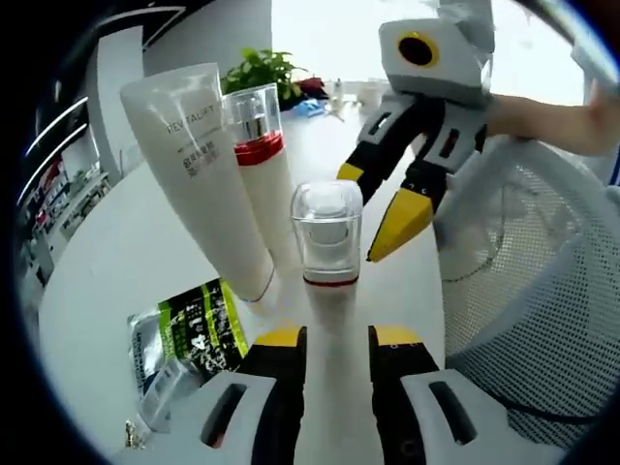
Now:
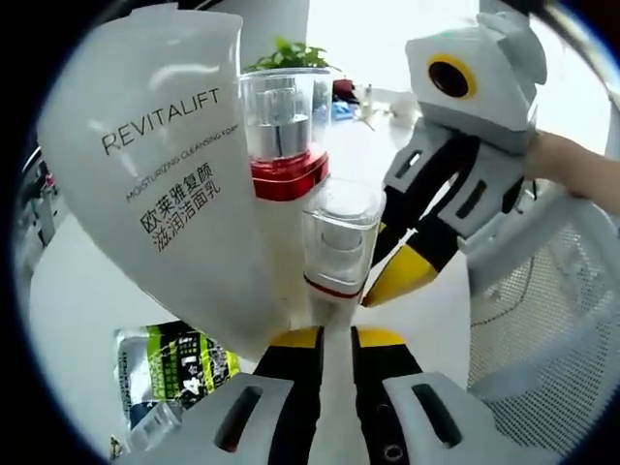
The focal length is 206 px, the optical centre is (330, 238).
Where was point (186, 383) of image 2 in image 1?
[193, 341]
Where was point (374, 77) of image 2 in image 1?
[342, 70]
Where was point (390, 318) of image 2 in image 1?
[360, 263]
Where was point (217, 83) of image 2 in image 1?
[210, 103]
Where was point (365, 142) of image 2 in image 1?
[335, 133]
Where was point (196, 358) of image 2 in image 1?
[201, 319]
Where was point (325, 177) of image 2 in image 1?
[280, 149]
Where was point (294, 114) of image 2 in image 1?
[256, 113]
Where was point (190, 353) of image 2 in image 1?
[196, 315]
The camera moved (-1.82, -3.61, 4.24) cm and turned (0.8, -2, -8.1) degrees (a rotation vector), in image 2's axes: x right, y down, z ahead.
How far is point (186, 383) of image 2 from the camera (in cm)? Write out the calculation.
Match in image 1: (193, 341)
Lens distortion: too large to triangulate
Depth ~ 10.2 cm
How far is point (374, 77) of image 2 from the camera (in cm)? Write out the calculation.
Match in image 1: (342, 70)
Lens distortion: too large to triangulate
Depth ~ 150.2 cm
